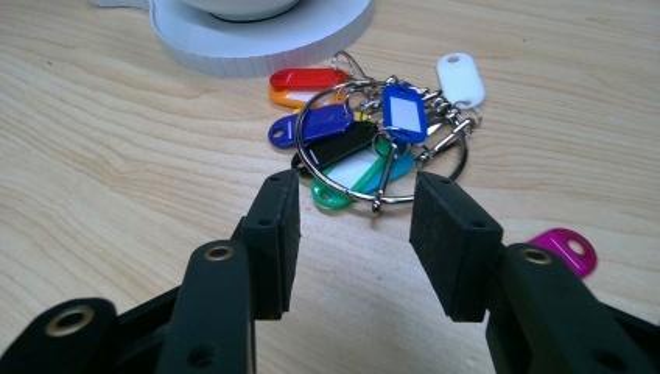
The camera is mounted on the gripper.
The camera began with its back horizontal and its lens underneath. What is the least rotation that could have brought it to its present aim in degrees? 34 deg
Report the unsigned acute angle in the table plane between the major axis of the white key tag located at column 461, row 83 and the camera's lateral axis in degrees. 89 deg
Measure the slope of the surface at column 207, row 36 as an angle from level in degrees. 2 deg
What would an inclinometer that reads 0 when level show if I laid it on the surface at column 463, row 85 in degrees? 8 deg
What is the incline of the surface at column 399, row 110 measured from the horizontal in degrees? 17 deg
